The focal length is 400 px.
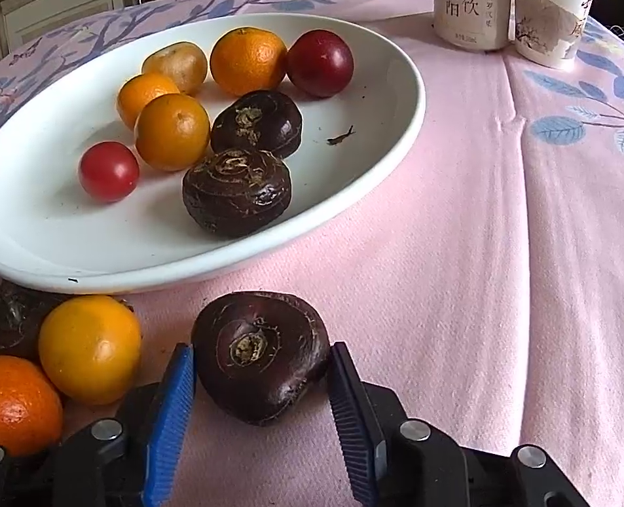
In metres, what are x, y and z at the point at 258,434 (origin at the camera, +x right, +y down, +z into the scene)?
(-0.015, 0.056, 0.116)

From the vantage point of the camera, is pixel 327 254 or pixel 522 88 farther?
pixel 522 88

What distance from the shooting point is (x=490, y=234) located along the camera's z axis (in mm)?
156

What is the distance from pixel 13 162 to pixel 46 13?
3.937 ft

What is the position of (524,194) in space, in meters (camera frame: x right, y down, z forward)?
(0.099, -0.027, 0.168)

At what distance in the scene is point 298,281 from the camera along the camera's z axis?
15.2cm

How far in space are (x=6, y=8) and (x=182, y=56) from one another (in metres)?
1.362

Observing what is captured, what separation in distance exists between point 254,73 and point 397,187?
0.104 metres

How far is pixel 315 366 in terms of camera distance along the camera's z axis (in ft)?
0.371

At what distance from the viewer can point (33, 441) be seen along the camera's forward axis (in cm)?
9.2

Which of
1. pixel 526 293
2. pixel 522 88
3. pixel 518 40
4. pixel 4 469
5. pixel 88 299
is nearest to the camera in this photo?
pixel 4 469

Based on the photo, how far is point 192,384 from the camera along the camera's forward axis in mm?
116

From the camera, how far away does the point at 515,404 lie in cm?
11.1

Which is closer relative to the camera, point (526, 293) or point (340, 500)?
point (340, 500)

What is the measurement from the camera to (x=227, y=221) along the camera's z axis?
5.75 inches

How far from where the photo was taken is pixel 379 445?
75mm

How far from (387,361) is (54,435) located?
0.366ft
